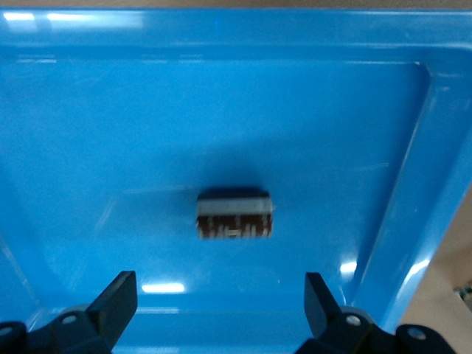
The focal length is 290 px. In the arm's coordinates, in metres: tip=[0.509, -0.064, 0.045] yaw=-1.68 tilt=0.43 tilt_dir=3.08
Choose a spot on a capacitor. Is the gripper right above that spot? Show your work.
Capacitor: at (234, 215)
Going straight down, the gripper lands at: (222, 228)
Error right in the picture ≈ 0.010 m
Error up in the picture ≈ 0.029 m
Picture right, in the arm's axes = (cos(yaw), sin(yaw)) = (cos(-1.68), sin(-1.68)) = (-0.109, -0.994)
Picture up, in the arm's axes = (-sin(yaw), cos(yaw)) = (0.994, -0.109)
Move = error right × picture right + error up × picture up = 0.010 × (-0.109, -0.994) + 0.029 × (0.994, -0.109) = (0.028, -0.013) m
Target = tip + move = (0.509, -0.064) + (0.028, -0.013) = (0.537, -0.077) m
Distance to move = √(0.028² + (-0.013)²) = 0.031 m
Lined up (within 0.02 m)? 0.031 ≥ 0.02, so no
